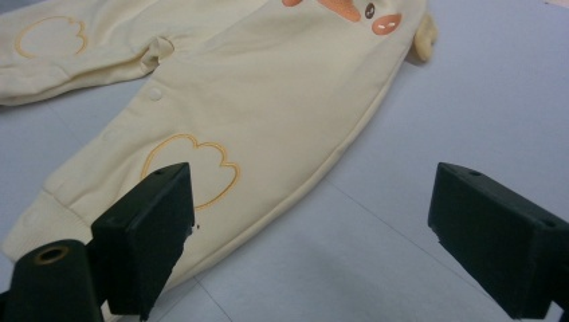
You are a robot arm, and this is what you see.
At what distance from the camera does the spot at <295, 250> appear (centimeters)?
approx. 16.2 centimeters
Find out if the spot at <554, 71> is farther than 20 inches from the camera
no
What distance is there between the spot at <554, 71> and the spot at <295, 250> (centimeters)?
approx. 25.3 centimeters
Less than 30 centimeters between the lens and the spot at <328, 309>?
yes
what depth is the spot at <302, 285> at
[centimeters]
approx. 15.1 centimeters
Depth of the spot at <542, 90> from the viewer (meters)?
approx. 0.222 meters
